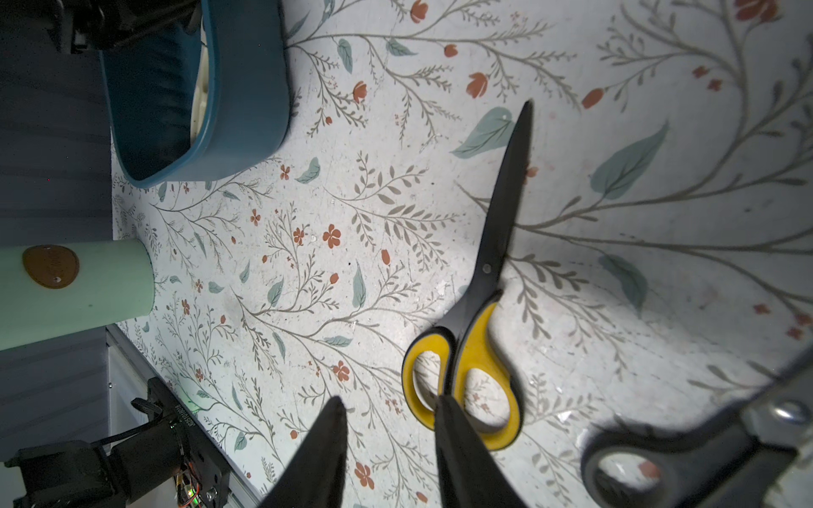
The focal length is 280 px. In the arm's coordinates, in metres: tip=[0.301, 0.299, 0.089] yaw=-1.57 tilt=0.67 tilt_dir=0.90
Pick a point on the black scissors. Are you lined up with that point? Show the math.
Black scissors: at (455, 339)
Where the gripper would land if it went straight down: (462, 342)
Error right in the image ≈ -0.006 m
Error up in the image ≈ -0.001 m
Image right, in the arm's axes = (cos(yaw), sin(yaw)) = (cos(-1.57), sin(-1.57)) = (0.001, -1.000)
Image up, in the arm's axes = (-sin(yaw), cos(yaw)) = (1.000, 0.001)
Move = error right × image right + error up × image up = -0.006 × (0.001, -1.000) + (-0.001) × (1.000, 0.001) = (-0.001, 0.006) m
Target = tip + move = (0.301, 0.299) + (-0.001, 0.006) = (0.300, 0.305) m
Distance to move = √((-0.001)² + 0.006²) = 0.006 m
Lined up (within 0.02 m)? 0.006 < 0.02, so yes
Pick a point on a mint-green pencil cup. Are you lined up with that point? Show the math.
Mint-green pencil cup: at (72, 288)
Where the gripper would land if it went straight down: (462, 342)
Error right in the image ≈ -0.425 m
Error up in the image ≈ -0.010 m, after correcting for the viewing angle (in raw pixels, the point is above the landing spot)
Image right, in the arm's axes = (cos(yaw), sin(yaw)) = (cos(-1.57), sin(-1.57)) = (0.001, -1.000)
Image up, in the arm's axes = (-sin(yaw), cos(yaw)) = (1.000, 0.001)
Move = error right × image right + error up × image up = -0.425 × (0.001, -1.000) + (-0.010) × (1.000, 0.001) = (-0.010, 0.425) m
Target = tip + move = (0.301, 0.299) + (-0.010, 0.425) = (0.291, 0.724) m
Distance to move = √((-0.010)² + 0.425²) = 0.425 m
Lined up (within 0.02 m)? 0.425 ≥ 0.02, so no
